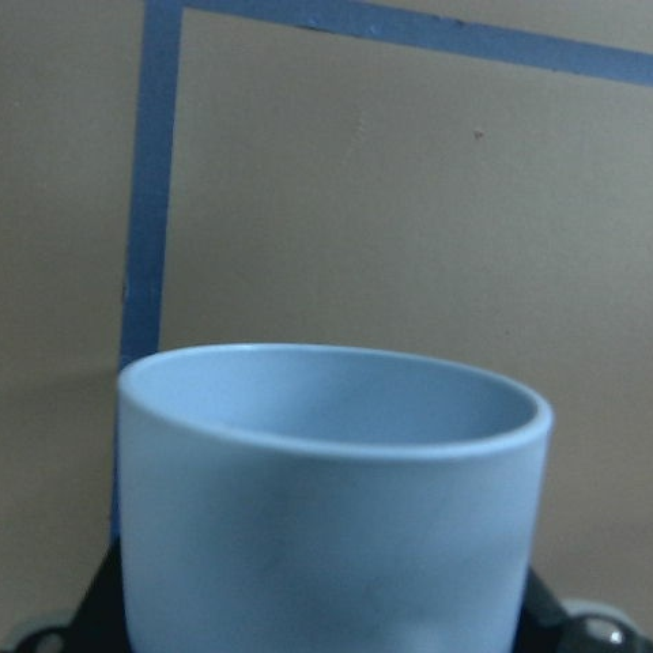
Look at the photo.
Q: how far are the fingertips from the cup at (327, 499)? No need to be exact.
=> About 7 cm.
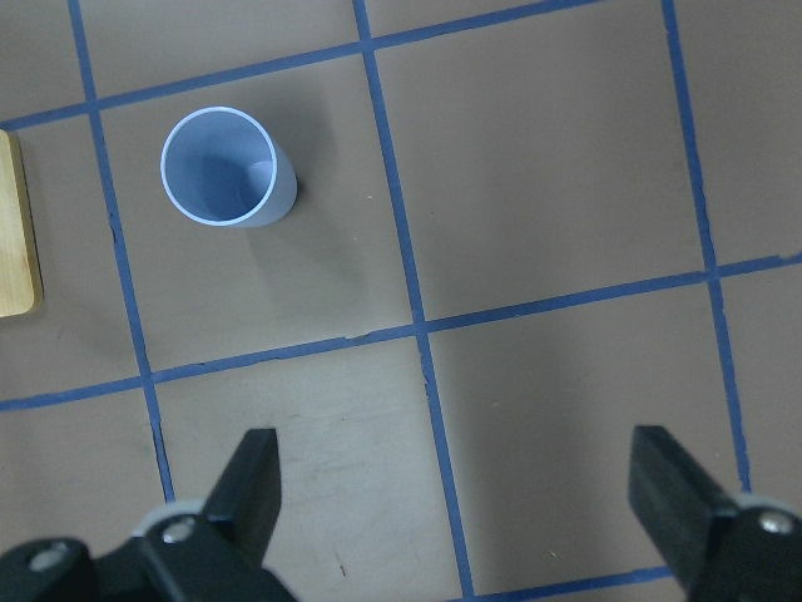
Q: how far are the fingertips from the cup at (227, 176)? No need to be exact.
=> About 37 cm.
